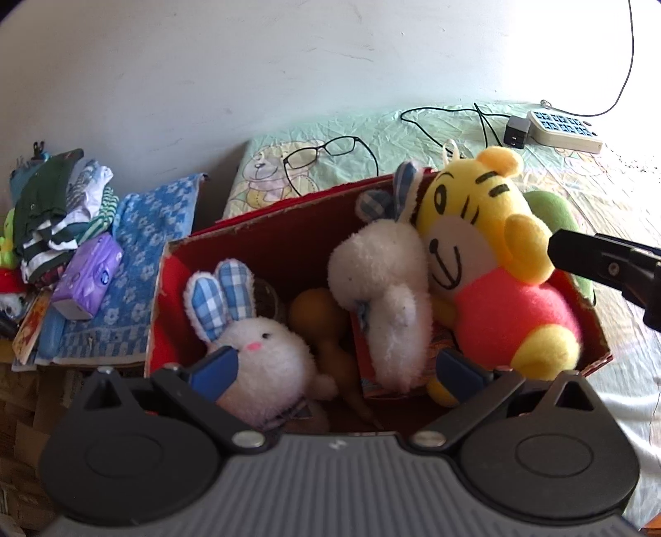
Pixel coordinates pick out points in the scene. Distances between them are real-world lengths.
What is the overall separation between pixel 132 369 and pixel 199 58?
0.562 meters

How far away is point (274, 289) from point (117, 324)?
301 mm

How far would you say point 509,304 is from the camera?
16.2 cm

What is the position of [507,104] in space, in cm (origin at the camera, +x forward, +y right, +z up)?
(54.7, 38.0, 38.9)

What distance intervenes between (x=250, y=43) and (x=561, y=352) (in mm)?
635

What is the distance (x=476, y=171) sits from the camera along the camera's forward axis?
0.590 feet

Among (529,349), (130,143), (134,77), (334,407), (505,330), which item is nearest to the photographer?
(529,349)

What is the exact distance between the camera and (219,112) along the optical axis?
0.548 m

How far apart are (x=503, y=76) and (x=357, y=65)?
32.7 centimetres

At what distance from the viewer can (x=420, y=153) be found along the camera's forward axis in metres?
0.470

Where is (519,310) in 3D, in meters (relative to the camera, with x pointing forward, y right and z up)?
(0.157, 0.104, -0.021)

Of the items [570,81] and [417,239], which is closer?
[417,239]

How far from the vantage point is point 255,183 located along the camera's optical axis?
0.490 meters

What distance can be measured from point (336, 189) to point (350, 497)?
0.223 meters

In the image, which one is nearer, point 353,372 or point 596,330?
point 596,330

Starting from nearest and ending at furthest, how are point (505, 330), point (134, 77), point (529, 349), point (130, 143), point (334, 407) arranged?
point (529, 349), point (505, 330), point (334, 407), point (134, 77), point (130, 143)

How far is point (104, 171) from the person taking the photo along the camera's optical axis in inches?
20.35

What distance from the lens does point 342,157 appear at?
0.490 metres

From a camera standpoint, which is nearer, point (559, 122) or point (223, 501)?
point (223, 501)

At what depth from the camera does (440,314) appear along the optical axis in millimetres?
222

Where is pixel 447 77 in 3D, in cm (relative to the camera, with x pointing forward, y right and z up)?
(52.0, 22.3, 41.3)

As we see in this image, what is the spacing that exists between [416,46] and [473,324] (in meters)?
0.557

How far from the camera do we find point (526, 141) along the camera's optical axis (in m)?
0.461
